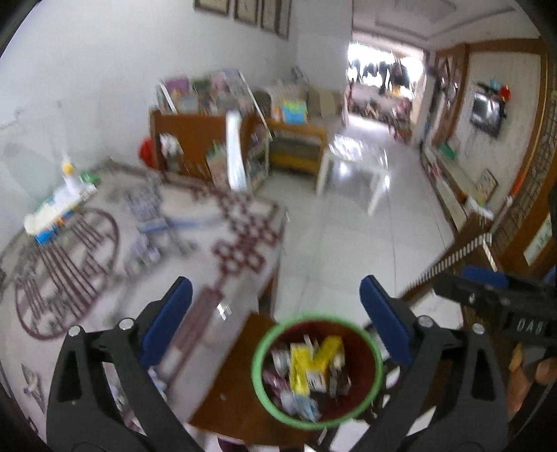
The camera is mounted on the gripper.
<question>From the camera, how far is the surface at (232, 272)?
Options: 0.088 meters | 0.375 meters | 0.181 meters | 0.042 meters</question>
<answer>0.375 meters</answer>
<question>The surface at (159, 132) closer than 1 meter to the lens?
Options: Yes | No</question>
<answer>Yes</answer>
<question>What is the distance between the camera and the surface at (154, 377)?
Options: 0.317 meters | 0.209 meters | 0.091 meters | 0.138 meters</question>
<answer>0.209 meters</answer>
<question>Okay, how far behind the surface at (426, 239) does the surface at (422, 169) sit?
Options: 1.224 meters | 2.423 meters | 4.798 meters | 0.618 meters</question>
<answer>1.224 meters</answer>
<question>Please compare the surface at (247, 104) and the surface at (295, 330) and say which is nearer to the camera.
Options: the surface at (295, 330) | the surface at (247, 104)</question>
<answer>the surface at (295, 330)</answer>
